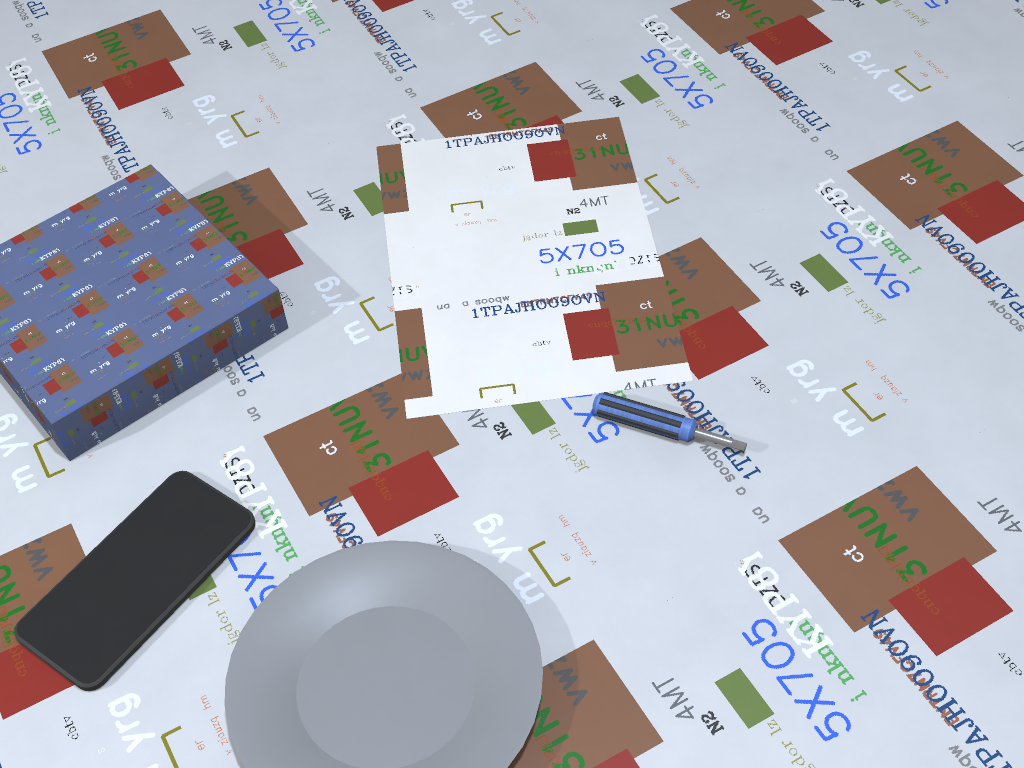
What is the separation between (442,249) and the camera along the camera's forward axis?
1118mm

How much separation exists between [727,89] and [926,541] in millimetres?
476

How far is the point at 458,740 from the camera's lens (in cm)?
84.8

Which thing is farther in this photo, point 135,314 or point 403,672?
point 135,314

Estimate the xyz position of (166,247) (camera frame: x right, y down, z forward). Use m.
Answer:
(-0.263, -0.104, 1.069)

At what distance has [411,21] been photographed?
4.286ft

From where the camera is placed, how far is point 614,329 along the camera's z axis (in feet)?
3.467

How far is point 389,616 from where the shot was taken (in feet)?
2.972

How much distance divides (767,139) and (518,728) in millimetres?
576

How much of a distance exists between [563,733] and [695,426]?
0.791 ft

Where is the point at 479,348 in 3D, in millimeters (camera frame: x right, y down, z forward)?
(-24, -27, 1051)

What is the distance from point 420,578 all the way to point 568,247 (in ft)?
1.065

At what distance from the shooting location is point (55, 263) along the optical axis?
3.487 feet

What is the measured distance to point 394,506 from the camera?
37.97 inches

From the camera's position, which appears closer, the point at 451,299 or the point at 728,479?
the point at 728,479

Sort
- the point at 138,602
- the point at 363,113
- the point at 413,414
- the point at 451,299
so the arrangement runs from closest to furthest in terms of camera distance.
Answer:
the point at 138,602
the point at 413,414
the point at 451,299
the point at 363,113

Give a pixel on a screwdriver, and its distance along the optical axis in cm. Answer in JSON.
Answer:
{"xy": [656, 420], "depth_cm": 98.1}

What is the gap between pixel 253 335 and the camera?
1049 mm
